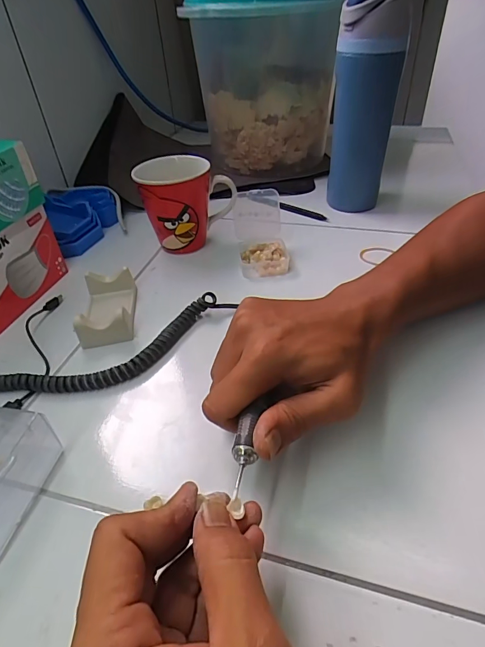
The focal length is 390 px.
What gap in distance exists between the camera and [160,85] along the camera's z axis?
102.0cm

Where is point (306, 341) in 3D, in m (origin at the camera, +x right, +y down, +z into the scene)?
(0.041, 0.011, 0.249)

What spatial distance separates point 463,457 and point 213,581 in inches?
7.46

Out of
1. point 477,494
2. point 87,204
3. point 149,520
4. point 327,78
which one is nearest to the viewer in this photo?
point 149,520

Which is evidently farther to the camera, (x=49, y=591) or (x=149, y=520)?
(x=49, y=591)

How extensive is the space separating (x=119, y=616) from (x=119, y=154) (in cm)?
68.1

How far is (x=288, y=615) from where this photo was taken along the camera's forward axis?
8.06 inches

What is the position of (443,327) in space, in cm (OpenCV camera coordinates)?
(17.6, 0.3, 33.8)

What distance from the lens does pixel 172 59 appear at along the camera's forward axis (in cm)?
86.2

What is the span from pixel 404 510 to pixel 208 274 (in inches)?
12.44

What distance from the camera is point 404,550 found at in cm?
22.2

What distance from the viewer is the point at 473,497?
24.2 centimetres

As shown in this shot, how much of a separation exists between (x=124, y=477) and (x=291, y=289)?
9.92 inches

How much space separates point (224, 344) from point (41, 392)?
0.157 meters

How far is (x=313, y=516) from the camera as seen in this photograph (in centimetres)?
23.8

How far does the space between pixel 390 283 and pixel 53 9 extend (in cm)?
59.5

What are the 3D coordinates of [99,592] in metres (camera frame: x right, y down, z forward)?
(-0.054, 0.101, 0.149)

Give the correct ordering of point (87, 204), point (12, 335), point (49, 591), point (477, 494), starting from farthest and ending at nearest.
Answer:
point (87, 204) > point (12, 335) > point (477, 494) > point (49, 591)

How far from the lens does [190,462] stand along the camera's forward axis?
0.267 m

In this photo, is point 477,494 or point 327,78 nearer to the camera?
point 477,494

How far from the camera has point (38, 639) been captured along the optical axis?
20.3 centimetres

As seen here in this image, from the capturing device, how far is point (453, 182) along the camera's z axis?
86.3 cm

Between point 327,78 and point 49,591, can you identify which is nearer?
point 49,591
